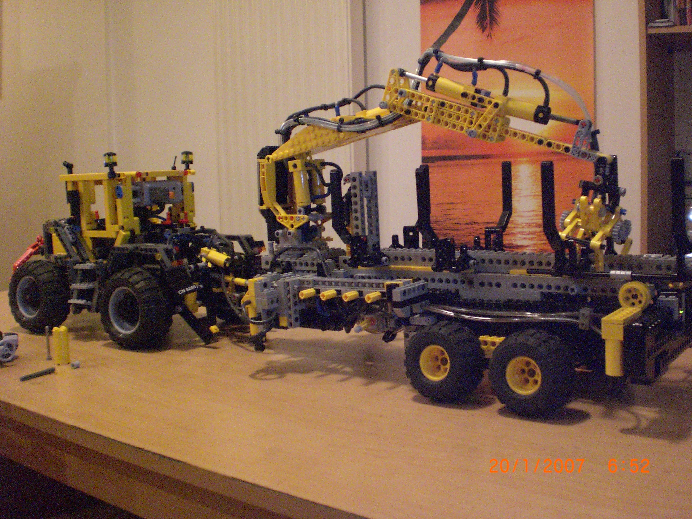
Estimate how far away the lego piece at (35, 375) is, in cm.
80.4
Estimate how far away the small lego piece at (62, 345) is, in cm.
85.4
